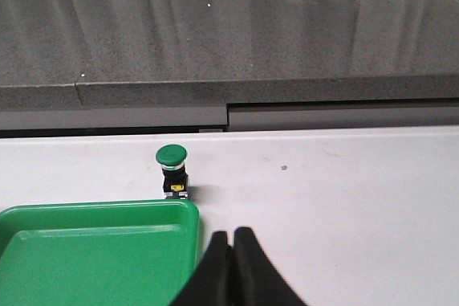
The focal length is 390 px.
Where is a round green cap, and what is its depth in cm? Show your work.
Pixel: (170, 154)
Edge pixels: (156, 155), (186, 155)
Span in pixels = 186 − 156 = 30 px
Actual span ≈ 3.7 cm
Depth = focal length × actual span ÷ span in pixels = 390 × 3.7 ÷ 30 = 48.1 cm
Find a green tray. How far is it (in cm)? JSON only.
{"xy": [75, 277], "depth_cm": 43.8}
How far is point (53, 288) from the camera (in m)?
0.428
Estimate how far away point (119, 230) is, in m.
0.487
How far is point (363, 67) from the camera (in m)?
0.590
